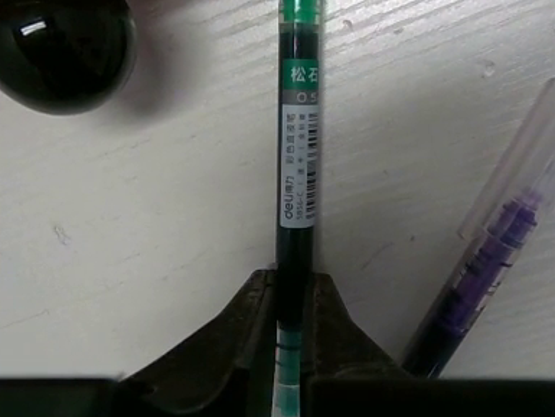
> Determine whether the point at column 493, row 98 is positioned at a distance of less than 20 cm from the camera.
Yep
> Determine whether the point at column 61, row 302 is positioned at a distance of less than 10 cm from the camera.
Nope
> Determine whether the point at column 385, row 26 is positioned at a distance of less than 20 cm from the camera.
Yep
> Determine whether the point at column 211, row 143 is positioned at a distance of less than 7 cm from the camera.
Nope
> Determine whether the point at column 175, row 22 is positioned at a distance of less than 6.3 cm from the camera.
Nope
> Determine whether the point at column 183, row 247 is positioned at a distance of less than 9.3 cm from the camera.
Nope
